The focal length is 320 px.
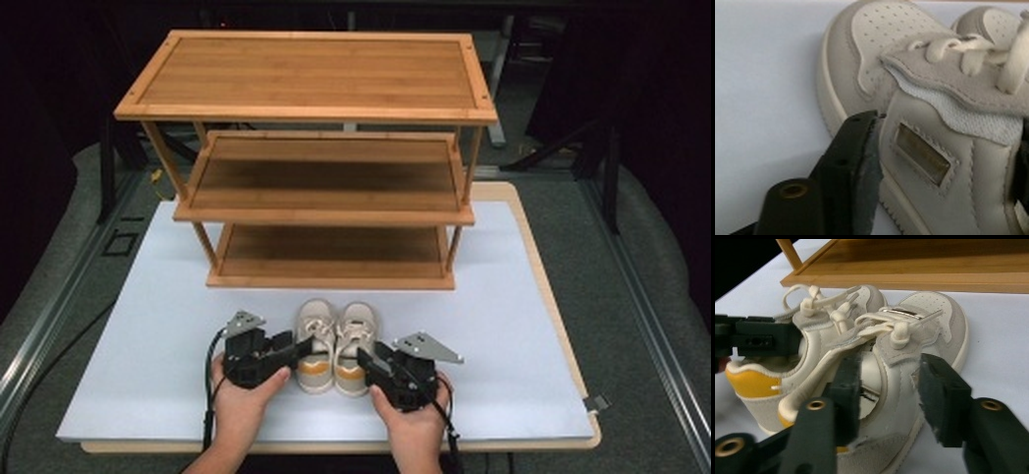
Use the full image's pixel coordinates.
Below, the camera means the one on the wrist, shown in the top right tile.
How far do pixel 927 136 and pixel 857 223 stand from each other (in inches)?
1.19

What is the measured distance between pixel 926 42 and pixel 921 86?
23mm

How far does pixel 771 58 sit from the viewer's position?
6.42 inches

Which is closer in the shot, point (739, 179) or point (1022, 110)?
point (1022, 110)

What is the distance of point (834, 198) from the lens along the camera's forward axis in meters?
0.07

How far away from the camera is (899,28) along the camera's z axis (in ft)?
0.50

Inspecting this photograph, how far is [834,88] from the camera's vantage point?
13.5 cm

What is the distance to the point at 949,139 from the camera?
8.6 cm

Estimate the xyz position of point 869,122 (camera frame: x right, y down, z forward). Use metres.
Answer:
(0.000, 0.001, 0.096)

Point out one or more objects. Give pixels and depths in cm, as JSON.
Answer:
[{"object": "beige sneaker", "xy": [930, 127], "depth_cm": 8.9}]

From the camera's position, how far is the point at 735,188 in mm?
124

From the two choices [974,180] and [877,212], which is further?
[877,212]

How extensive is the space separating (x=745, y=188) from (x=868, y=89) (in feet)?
0.19

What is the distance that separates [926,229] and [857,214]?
0.03m

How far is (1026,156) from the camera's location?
0.261 feet

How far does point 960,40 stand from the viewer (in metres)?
0.10

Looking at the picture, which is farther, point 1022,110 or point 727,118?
point 727,118

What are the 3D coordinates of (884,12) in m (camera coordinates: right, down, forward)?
(0.007, -0.051, 0.158)
